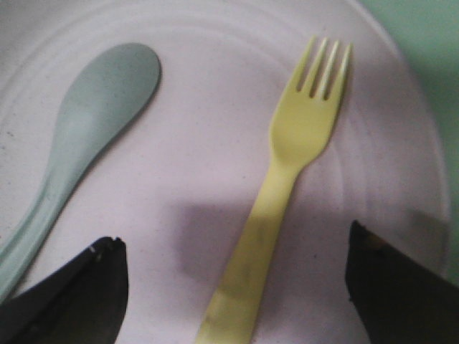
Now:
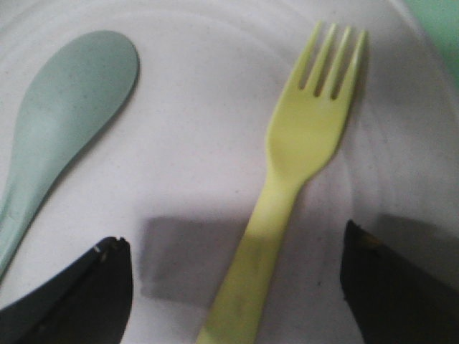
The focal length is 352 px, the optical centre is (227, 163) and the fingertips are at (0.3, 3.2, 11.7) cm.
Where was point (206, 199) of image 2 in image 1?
[218, 184]
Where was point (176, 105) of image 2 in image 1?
[192, 105]
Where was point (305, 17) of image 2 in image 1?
[301, 32]
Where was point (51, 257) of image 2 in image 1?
[82, 234]
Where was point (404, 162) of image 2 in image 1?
[385, 152]
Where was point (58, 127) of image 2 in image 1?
[93, 121]
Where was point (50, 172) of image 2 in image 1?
[84, 159]
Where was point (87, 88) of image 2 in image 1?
[118, 89]
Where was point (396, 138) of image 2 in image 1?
[377, 132]
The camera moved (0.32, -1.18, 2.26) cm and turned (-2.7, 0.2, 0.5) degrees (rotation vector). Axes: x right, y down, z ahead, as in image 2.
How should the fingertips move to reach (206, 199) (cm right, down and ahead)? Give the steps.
In image 1: (218, 184)
Lens distortion: small
Corrected for the turn = (218, 184) rotated by (2.7, -0.2, -0.5) degrees = (217, 167)
Disparity in y = 167 - 199 = -32 px
Pixels from centre = 167 - 163 = 4 px
Depth = (focal length · move down - pixels from centre · move ahead) / disparity = (352 · (-1.18) - 4 · 2.26) / (-32) = (-415.36 - 9.04) / (-32) = -424.4 / (-32) = 13.3 cm
Right of the camera = (x - centre x) · depth / focal length = (206 - 227) · 13.3 / 352 = -0.8 cm
Down from the camera = (y - centre y) · depth / focal length = (199 - 163) · 13.3 / 352 = 1.4 cm
Offset = (right, down, depth) - fingertips = (-0.8, 1.4, 13.3) - (0.3, 3.2, 11.7) = (-1.1, -1.8, 1.6) cm
Between the fingers? no
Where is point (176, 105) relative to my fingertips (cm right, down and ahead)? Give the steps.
In image 1: (192, 105)
Lens distortion: small
Corrected for the turn = (192, 105) rotated by (2.7, -0.2, -0.5) degrees = (190, 88)
Disparity in y = 88 - 105 = -17 px
Pixels from centre = 88 - 163 = -75 px
Depth = (focal length · move down - pixels from centre · move ahead) / disparity = (352 · (-1.18) - (-75) · 2.26) / (-17) = (-415.36 - (-169.5)) / (-17) = -245.86 / (-17) = 14.5 cm
Right of the camera = (x - centre x) · depth / focal length = (176 - 227) · 14.5 / 352 = -2.1 cm
Down from the camera = (y - centre y) · depth / focal length = (105 - 163) · 14.5 / 352 = -2.4 cm
Offset = (right, down, depth) - fingertips = (-2.1, -2.4, 14.5) - (0.3, 3.2, 11.7) = (-2.4, -5.6, 2.8) cm
Between the fingers? no
